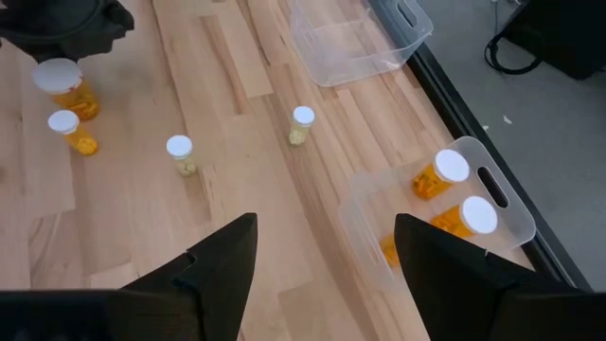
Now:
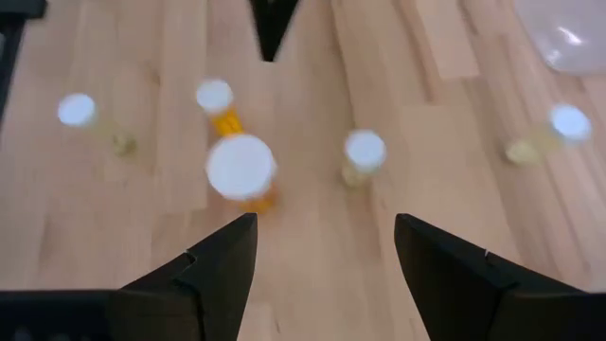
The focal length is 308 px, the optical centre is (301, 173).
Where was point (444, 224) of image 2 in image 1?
[252, 189]
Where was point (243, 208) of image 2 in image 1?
[107, 204]
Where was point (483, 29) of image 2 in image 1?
[274, 62]
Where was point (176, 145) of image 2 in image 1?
[43, 166]
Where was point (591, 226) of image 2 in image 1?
[341, 176]
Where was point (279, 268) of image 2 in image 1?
[138, 239]
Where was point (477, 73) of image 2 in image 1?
[271, 91]
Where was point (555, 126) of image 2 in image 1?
[296, 118]
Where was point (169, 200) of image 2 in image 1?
[41, 208]
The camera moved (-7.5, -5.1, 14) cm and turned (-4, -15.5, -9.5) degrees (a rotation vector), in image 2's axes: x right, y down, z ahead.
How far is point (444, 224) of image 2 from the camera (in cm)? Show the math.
In image 1: (252, 189)
Lens distortion: small
With the camera's turn undone = (252, 189) rotated by (4, 15.5, 9.5) degrees = (335, 166)
Disparity in x = 335 - 444 = -109 px
Pixels from centre = 335 - 301 = 34 px
Depth = (focal length × move right - pixels from centre × move ahead) / disparity = (308 × (-7.5) - 34 × 14) / (-109) = (-2310 - 476) / (-109) = -2786 / (-109) = 25.6 cm
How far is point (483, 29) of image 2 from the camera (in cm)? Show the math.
In image 1: (274, 62)
Lens distortion: small
With the camera's turn undone = (274, 62) rotated by (4, 15.5, 9.5) degrees = (380, 38)
Disparity in x = 380 - 483 = -103 px
Pixels from centre = 380 - 301 = 79 px
Depth = (focal length × move right - pixels from centre × move ahead) / disparity = (308 × (-7.5) - 79 × 14) / (-103) = (-2310 - 1106) / (-103) = -3416 / (-103) = 33.2 cm
